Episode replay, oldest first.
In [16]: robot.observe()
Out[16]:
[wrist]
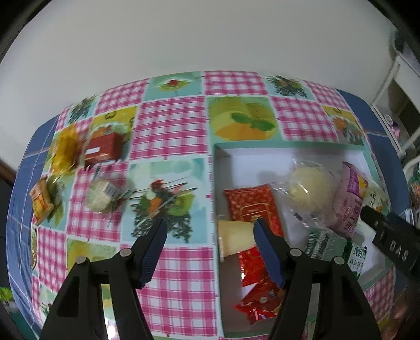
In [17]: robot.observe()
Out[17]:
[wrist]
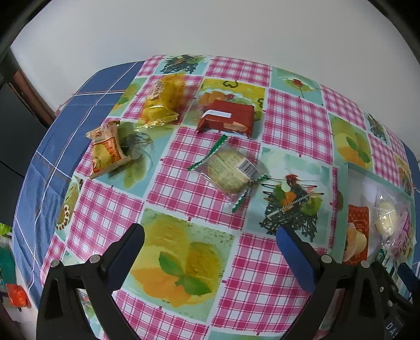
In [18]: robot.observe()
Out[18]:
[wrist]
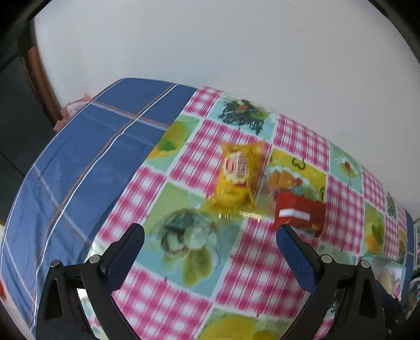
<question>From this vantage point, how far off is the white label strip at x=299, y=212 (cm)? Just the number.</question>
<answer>18.5</answer>
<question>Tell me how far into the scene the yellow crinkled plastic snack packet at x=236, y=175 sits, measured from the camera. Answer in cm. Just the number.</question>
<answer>17.5</answer>
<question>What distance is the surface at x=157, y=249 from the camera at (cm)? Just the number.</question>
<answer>17.5</answer>
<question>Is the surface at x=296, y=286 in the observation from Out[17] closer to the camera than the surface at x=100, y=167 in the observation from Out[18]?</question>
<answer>Yes.</answer>
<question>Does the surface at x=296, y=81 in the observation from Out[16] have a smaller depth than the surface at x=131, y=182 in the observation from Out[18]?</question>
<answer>No.</answer>
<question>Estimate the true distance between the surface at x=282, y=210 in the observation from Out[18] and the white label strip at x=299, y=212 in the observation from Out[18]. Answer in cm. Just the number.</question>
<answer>2.4</answer>
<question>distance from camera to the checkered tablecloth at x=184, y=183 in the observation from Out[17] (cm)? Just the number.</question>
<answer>20.2</answer>
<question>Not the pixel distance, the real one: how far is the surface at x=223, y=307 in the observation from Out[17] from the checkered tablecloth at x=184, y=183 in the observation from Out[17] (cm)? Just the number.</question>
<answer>16.1</answer>
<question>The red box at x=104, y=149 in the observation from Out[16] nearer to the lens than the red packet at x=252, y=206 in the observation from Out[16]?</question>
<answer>No.</answer>
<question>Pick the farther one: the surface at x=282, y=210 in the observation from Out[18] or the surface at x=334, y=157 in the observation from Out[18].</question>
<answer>surface at x=334, y=157 in the observation from Out[18]</answer>
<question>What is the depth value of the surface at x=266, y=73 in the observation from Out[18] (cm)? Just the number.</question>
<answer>24.3</answer>
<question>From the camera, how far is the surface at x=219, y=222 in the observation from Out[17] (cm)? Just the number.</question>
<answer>18.2</answer>
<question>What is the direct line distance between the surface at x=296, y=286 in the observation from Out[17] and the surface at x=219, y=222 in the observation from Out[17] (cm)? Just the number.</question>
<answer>13.1</answer>
